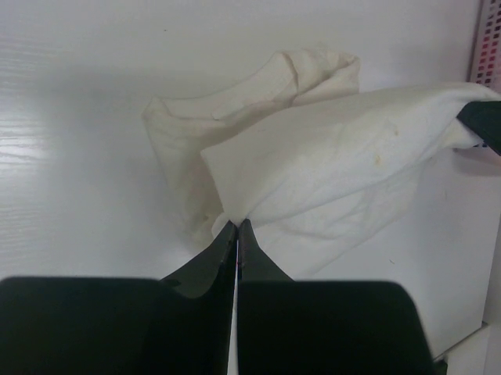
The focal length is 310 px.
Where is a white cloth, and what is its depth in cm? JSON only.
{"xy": [321, 173], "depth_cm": 17.4}
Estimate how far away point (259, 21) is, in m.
0.281
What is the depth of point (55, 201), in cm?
22.2
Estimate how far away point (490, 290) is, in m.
0.688
